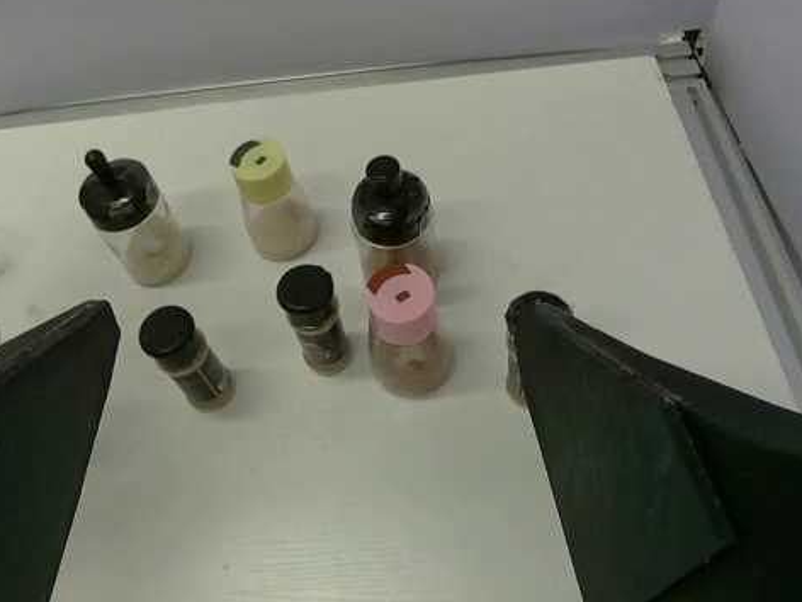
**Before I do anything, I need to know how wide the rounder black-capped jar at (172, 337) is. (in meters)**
0.034 m

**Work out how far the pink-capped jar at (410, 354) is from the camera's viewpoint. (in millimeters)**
466 mm

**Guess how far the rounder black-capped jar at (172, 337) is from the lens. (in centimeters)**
45.8 cm

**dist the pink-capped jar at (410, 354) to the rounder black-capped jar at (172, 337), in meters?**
0.164 m

